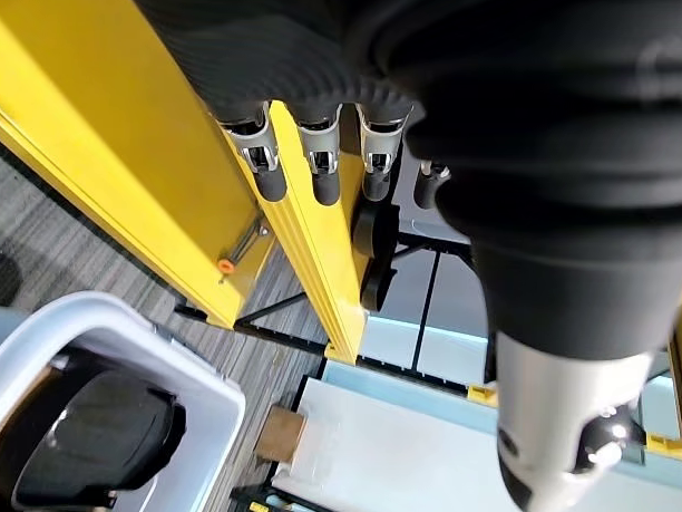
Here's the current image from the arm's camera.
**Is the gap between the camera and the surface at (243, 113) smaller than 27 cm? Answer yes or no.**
Yes

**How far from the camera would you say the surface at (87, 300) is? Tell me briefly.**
The depth of the surface at (87, 300) is 28.2 cm.

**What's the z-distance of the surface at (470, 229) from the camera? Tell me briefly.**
In this image, the depth of the surface at (470, 229) is roughly 6.1 cm.

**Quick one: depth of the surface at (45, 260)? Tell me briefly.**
The surface at (45, 260) is at a depth of 64.5 cm.

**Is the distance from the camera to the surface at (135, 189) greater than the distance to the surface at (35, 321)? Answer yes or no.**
Yes

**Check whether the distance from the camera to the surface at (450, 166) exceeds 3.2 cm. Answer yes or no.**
Yes

